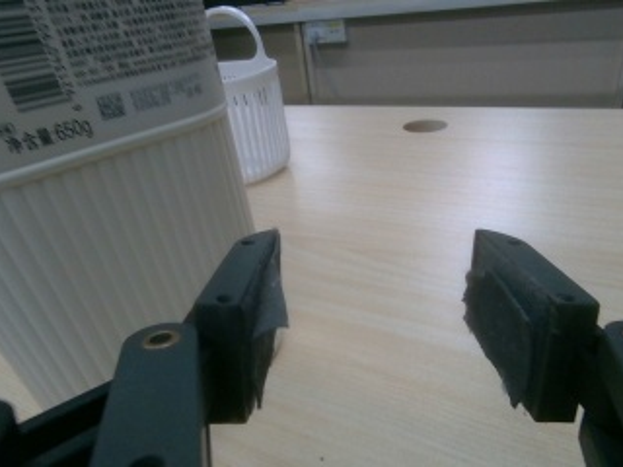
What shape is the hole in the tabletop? Round
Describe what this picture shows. A black two-fingered gripper is open over a light wooden table, with a ribbed white container with a printed label on the left and a white basket with a handle behind it.
Between the spot seen at (73,166) and the spot at pixel (267,135), which is nearer the lens? Looks like the spot seen at (73,166).
Tell which is farther away: the spot at pixel (415,35) or the spot at pixel (460,442). It would be the spot at pixel (415,35).
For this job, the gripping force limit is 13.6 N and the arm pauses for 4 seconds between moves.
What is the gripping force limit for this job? The gripping force limit is 13.6 N.
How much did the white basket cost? The photo doesn't show what the basket cost, so I can't tell.
which of the spot at pixel (378,90) and the spot at pixel (6,298) does the camera see from farther away The spot at pixel (378,90), I'd say.
